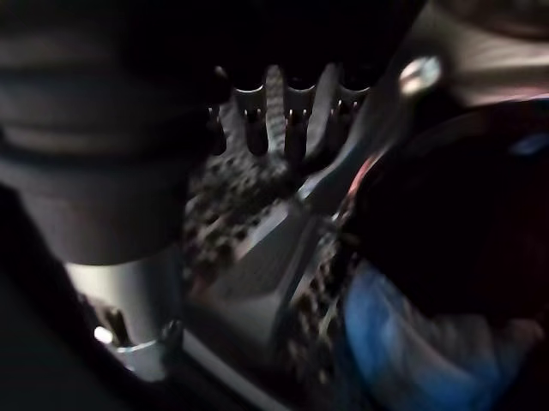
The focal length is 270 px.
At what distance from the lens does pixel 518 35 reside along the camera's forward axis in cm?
15.3

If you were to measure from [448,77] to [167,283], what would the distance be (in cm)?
21.2

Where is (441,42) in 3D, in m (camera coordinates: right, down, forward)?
(0.112, -0.110, 0.168)

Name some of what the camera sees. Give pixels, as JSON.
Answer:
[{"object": "blue cloth", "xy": [412, 335]}]

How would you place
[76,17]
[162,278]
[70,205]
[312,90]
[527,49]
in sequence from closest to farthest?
1. [76,17]
2. [70,205]
3. [162,278]
4. [312,90]
5. [527,49]

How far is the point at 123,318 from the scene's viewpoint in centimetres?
8.3

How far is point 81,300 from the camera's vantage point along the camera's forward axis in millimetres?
80

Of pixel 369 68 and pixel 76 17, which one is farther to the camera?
pixel 369 68

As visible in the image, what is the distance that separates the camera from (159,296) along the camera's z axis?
0.273 ft

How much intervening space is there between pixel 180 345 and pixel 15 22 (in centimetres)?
9.7

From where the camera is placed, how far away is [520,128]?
177 millimetres

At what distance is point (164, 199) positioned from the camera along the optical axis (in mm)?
66

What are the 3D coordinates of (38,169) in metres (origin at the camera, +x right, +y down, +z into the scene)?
(-0.044, -0.010, 0.053)

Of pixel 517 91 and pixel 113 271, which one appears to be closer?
pixel 113 271

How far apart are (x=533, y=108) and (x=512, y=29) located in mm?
51

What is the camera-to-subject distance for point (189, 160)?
0.064 metres

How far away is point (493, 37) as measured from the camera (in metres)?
0.158

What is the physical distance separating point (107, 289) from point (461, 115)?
23.2cm
